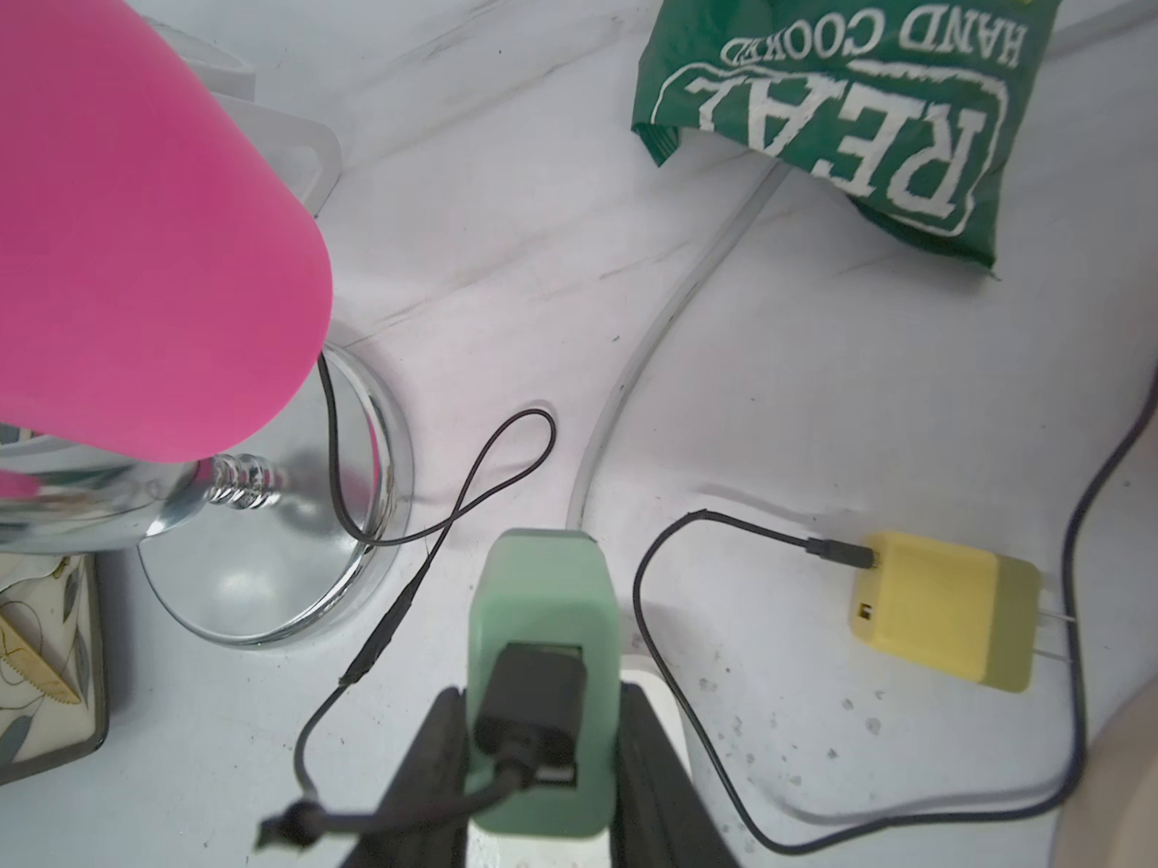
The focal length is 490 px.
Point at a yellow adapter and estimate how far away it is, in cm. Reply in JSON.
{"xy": [942, 601], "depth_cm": 16.6}
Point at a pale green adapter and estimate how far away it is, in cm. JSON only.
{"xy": [546, 598], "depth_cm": 8.2}
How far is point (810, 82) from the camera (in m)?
0.17
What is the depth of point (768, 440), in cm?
21.2
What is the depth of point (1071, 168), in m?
0.20
